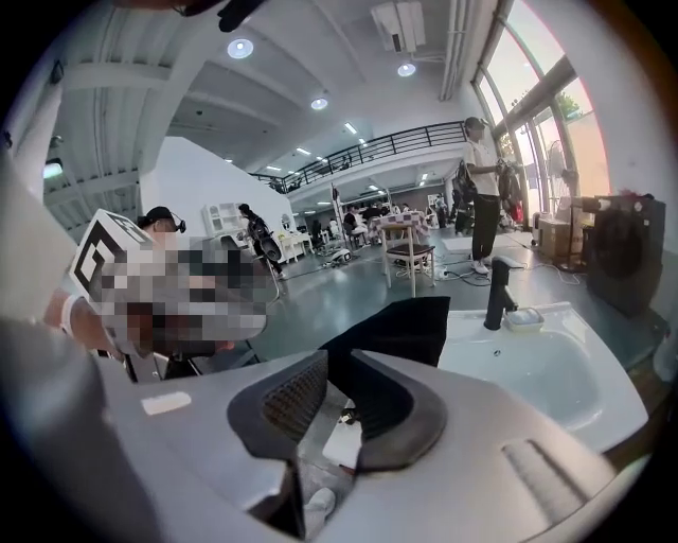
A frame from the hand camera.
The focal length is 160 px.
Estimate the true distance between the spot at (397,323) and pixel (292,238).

About 4.81 meters, straight-line.

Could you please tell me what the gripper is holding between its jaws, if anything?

Nothing that can be seen.

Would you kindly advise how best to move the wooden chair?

Lift it by its frame.

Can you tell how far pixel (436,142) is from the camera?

Close to 4.10 meters.

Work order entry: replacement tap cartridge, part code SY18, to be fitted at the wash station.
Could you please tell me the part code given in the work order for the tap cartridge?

The part code for the tap cartridge is SY18.

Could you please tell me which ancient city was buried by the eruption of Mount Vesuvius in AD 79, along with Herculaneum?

The city of Pompeii was buried by that eruption.

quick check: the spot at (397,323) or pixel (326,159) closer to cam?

The spot at (397,323) is in front.

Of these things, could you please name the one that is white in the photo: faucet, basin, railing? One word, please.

Basin

